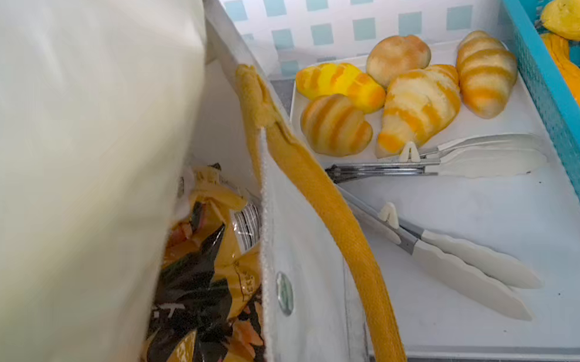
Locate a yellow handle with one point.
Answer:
[391, 344]

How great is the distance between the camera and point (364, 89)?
477 mm

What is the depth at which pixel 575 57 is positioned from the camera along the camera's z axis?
449 mm

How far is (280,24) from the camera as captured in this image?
57.3cm

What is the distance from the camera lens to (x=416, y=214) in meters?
0.39

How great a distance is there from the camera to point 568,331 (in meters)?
0.30

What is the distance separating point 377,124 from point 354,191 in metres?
0.10

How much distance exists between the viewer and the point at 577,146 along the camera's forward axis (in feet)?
0.90

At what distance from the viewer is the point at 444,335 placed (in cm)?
31.4

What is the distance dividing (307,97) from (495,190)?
24.8cm

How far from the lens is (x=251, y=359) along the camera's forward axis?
219mm

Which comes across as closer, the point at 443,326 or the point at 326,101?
the point at 443,326

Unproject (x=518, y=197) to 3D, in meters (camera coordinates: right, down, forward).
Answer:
(0.211, 0.014, 0.373)

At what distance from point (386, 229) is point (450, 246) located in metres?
0.05

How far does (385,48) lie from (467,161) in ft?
0.58

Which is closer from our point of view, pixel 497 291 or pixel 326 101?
pixel 497 291

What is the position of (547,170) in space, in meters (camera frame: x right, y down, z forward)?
(0.243, -0.010, 0.382)

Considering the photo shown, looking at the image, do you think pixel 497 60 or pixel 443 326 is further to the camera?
pixel 497 60

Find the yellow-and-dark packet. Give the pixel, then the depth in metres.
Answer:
[205, 302], 0.229 metres
